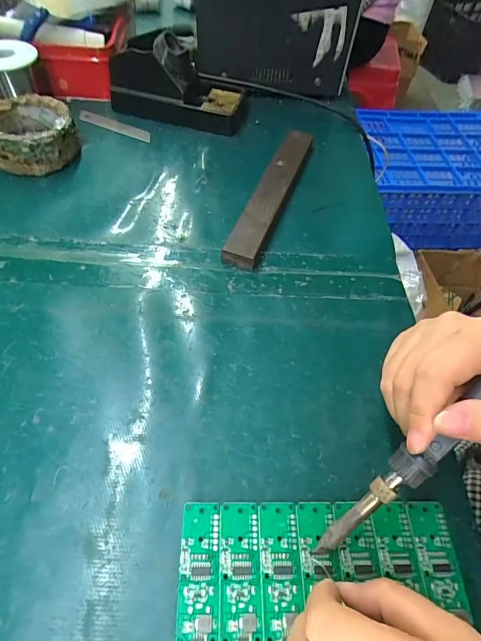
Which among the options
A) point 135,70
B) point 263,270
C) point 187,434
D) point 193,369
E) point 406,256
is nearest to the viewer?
point 187,434

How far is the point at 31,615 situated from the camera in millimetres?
199

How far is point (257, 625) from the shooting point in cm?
19.3

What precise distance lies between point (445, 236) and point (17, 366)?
44.04 inches

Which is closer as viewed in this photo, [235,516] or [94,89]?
[235,516]

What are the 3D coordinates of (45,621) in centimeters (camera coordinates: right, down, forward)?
(-9.9, 15.3, 19.8)

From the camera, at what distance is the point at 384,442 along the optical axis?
10.31 inches

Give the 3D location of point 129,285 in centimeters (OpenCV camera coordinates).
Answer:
(-9.2, -2.9, 32.2)

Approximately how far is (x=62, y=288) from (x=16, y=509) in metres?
0.164

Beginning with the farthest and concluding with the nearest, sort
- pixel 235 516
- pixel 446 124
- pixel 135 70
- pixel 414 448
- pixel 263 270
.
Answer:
1. pixel 446 124
2. pixel 135 70
3. pixel 263 270
4. pixel 235 516
5. pixel 414 448

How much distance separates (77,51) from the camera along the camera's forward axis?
0.436 m

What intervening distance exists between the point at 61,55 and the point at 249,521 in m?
0.505

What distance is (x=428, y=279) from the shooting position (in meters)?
0.950

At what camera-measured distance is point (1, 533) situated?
217 mm

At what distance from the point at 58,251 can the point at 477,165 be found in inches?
43.97

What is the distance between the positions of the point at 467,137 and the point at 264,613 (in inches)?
52.47

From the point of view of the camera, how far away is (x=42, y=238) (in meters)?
0.345

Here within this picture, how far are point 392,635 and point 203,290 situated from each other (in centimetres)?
24.6

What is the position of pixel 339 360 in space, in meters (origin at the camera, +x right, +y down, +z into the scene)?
(0.076, 0.031, 0.297)

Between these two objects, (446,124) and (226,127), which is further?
(446,124)

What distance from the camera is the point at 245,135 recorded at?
0.461m

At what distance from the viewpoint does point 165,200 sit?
0.386 metres

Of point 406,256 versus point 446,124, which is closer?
point 406,256
